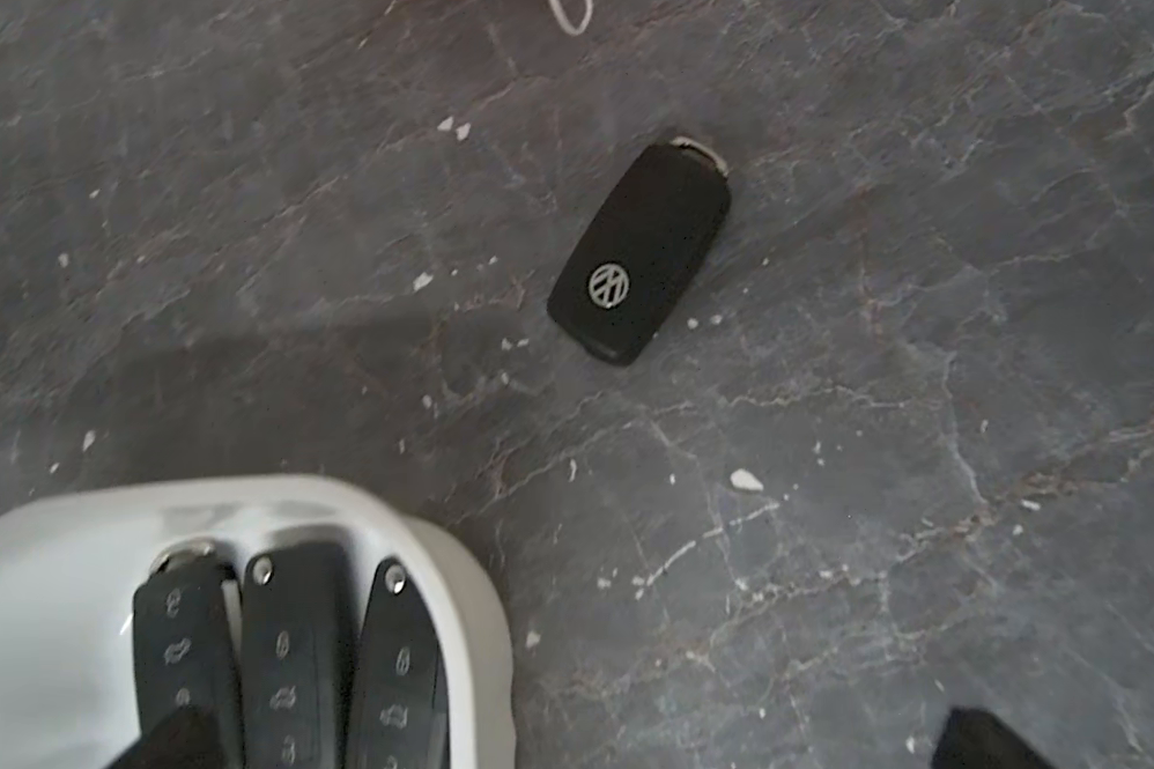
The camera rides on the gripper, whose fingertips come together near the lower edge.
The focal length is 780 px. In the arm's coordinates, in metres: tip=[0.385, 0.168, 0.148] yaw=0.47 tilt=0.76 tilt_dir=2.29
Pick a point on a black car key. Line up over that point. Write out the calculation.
Black car key: at (635, 260)
Going straight down, the gripper lands at: (705, 620)
Gap right in the picture ~ -0.015 m
Gap up in the picture ~ 0.095 m
Picture right, in the arm's axes = (cos(yaw), sin(yaw)) = (cos(0.47), sin(0.47)) = (0.892, 0.453)
Picture up, in the arm's axes = (-sin(yaw), cos(yaw)) = (-0.453, 0.892)
Move = gap right * picture right + gap up * picture up = -0.015 * (0.892, 0.453) + 0.095 * (-0.453, 0.892) = (-0.056, 0.078) m
New position = tip + move = (0.385, 0.168) + (-0.056, 0.078) = (0.329, 0.246) m
Distance to move = sqrt((-0.056)**2 + 0.078**2) = 0.096 m
Lined up before the move (within 0.02 m)? 0.096 >= 0.02, so no
